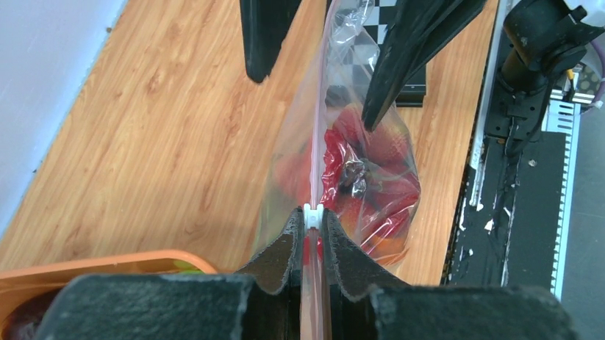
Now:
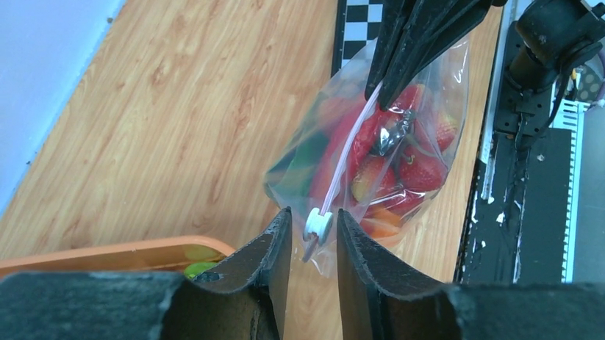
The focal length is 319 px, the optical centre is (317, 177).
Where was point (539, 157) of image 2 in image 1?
[531, 162]
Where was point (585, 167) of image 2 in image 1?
[580, 172]
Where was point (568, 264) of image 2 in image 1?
[558, 274]
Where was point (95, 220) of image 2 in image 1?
[95, 227]
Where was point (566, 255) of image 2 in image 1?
[556, 264]
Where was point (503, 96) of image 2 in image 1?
[494, 99]
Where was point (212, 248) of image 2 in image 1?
[188, 262]
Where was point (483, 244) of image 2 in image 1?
[470, 252]
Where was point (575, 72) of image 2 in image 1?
[573, 72]
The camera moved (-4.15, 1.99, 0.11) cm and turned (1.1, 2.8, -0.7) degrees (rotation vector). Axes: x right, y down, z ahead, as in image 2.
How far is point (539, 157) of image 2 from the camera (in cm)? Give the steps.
Same point in image 1: (531, 162)
Lens distortion: small
Corrected for the turn = (531, 162) rotated by (-1.1, -2.8, 0.7) degrees = (509, 171)
Disparity in x = 509 - 539 = -30 px
Pixels from centre = 509 - 317 = 192 px
Depth = (focal length · move right - pixels from centre · move ahead) / disparity = (319 · (-4.15) - 192 · 0.11) / (-30) = (-1323.85 - 21.12) / (-30) = -1344.97 / (-30) = 44.8 cm
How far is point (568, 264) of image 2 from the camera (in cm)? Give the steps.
Same point in image 1: (558, 274)
Lens distortion: small
Corrected for the turn = (558, 274) rotated by (-1.1, -2.8, 0.7) degrees = (535, 280)
Disparity in x = 535 - 568 = -33 px
Pixels from centre = 535 - 317 = 218 px
Depth = (focal length · move right - pixels from centre · move ahead) / disparity = (319 · (-4.15) - 218 · 0.11) / (-33) = (-1323.85 - 23.98) / (-33) = -1347.83 / (-33) = 40.8 cm
